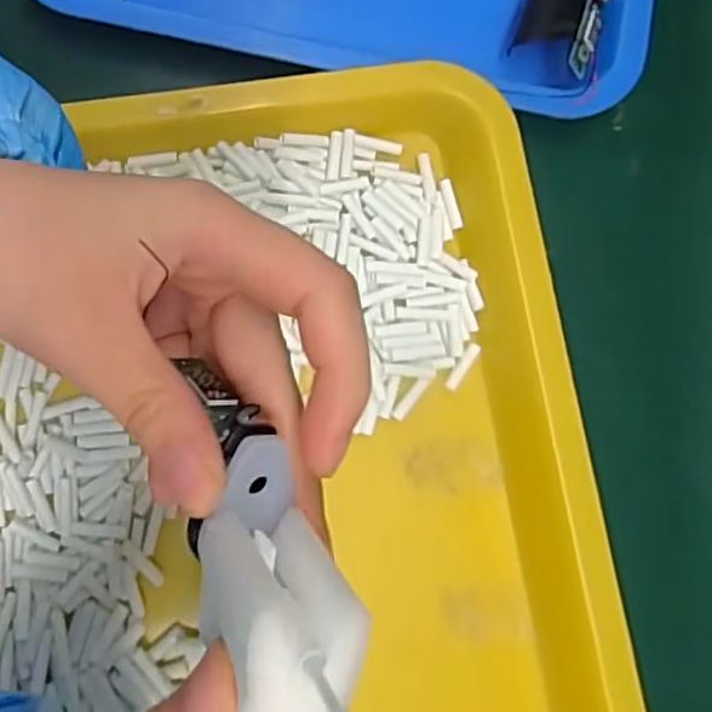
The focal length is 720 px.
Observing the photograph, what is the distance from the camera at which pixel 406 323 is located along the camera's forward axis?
32.5 cm

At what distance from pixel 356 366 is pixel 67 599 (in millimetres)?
201

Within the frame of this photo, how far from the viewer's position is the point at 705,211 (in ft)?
1.17

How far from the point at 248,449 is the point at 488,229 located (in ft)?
0.67

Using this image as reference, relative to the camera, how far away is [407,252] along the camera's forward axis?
326mm

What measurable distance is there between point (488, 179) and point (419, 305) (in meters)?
0.06

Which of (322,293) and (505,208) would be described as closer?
(322,293)

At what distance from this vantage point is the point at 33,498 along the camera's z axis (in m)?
0.29

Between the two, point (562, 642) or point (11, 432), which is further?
point (562, 642)

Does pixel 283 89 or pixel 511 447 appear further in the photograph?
pixel 511 447

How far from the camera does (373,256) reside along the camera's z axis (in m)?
0.32

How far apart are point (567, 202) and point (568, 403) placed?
3.61 inches

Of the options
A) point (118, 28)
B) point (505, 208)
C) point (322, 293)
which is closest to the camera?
point (322, 293)

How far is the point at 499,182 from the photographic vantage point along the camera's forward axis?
1.071ft

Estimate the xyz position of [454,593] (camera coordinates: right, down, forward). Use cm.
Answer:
(3.4, 9.1, 33.7)

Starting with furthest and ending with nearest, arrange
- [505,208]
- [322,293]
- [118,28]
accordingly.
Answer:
[505,208]
[118,28]
[322,293]

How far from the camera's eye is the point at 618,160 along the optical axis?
0.36 meters

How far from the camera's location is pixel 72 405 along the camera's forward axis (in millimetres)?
298

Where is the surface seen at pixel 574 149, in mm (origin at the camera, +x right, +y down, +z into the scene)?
(99, -100, 356)

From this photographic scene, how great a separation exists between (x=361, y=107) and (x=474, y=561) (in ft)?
0.64

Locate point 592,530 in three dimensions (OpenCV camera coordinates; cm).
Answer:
(8.9, 6.4, 34.3)

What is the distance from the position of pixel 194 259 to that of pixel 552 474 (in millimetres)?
223

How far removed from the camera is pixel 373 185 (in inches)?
12.67
